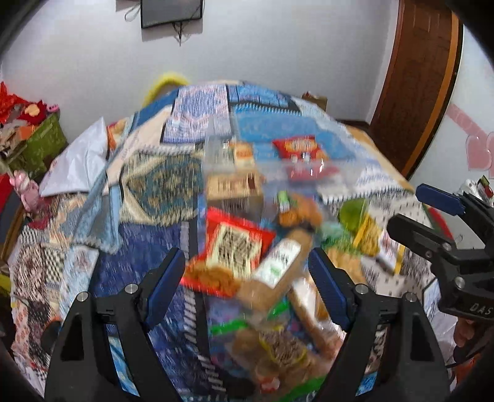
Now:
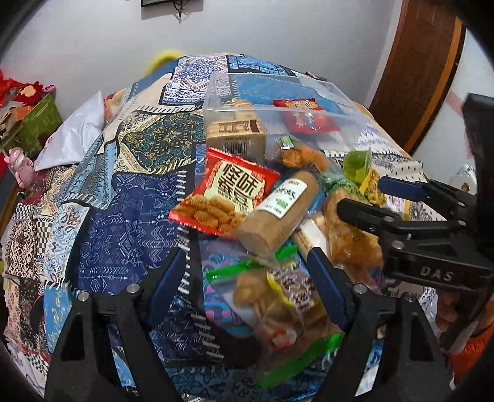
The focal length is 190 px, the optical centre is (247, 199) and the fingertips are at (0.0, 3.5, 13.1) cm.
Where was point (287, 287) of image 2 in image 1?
[274, 348]
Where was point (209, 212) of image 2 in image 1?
[211, 276]
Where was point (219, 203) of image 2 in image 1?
[219, 271]
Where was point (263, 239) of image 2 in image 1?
[257, 305]
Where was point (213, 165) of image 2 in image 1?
[212, 230]
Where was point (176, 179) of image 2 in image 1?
[180, 233]
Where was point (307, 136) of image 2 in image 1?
[305, 182]
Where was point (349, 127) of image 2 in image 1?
[348, 167]
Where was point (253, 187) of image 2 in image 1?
[251, 249]
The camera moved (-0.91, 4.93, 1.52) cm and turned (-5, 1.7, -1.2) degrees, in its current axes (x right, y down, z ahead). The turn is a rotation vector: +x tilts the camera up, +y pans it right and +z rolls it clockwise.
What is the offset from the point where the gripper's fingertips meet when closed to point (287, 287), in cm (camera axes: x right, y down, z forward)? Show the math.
Match in image 1: (274, 348)
Lens distortion: too large to triangulate
Estimated depth ≈ 10.6 cm
Right of the camera ≈ 2.4 cm
Down from the camera ≈ 5.3 cm
Offset = (right, down, depth) - fingertips = (2.4, 5.3, 10.6) - (0.0, 3.5, 13.1) = (2.4, 1.8, -2.5) cm
Would closing now pinch that exact spot? maybe
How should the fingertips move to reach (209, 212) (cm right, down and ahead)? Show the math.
Match in image 1: (211, 276)
Lens distortion: too large to triangulate
Estimated depth ≈ 16.7 cm
Right of the camera = (x - centre x) * depth / focal length = (209 - 247) * 16.7 / 190 = -3.3 cm
Down from the camera = (y - centre y) * depth / focal length = (212 - 199) * 16.7 / 190 = 1.1 cm
Offset = (right, down, depth) - fingertips = (-3.3, 1.1, 16.7) - (0.0, 3.5, 13.1) = (-3.3, -2.4, 3.6) cm
Would closing now pinch that exact spot? no
